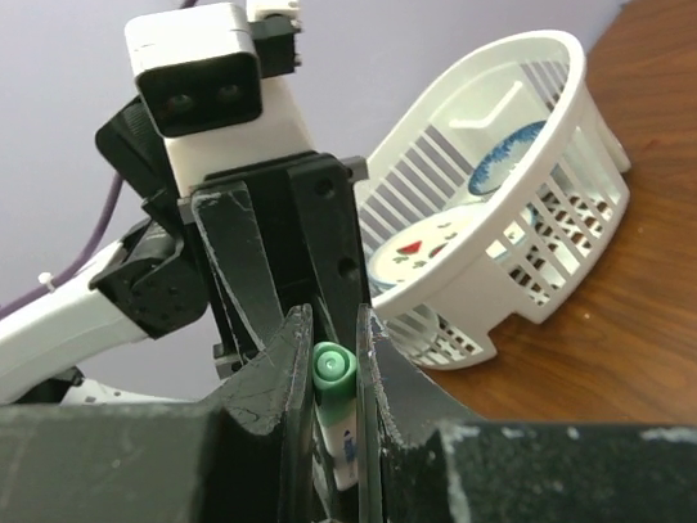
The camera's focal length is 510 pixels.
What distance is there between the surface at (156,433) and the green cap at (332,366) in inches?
3.5 inches.
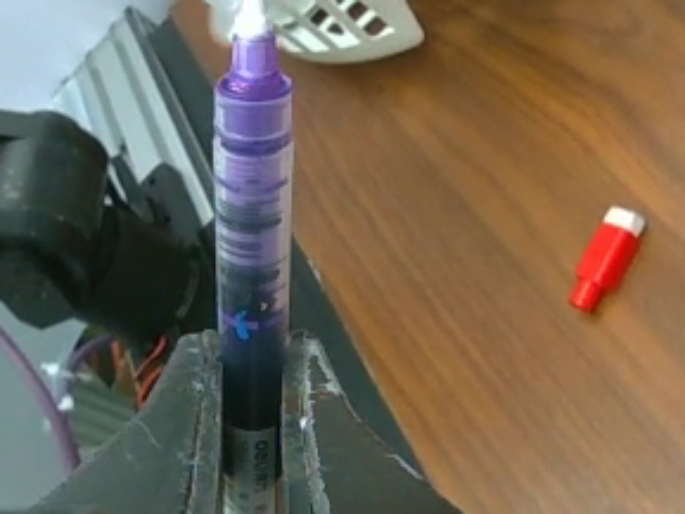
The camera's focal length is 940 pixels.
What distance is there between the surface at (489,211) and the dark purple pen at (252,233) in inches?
12.0 inches.
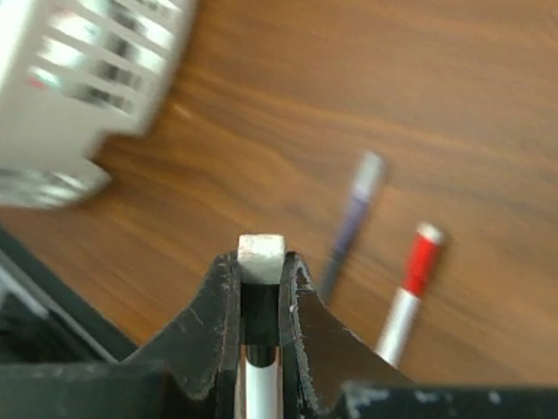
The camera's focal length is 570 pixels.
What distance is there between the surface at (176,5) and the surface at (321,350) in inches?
16.9 inches.
